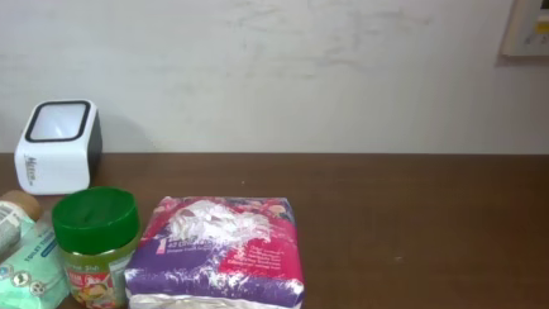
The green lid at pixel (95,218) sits 12.2 inches from the camera.
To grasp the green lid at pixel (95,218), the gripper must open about 2.5 inches.
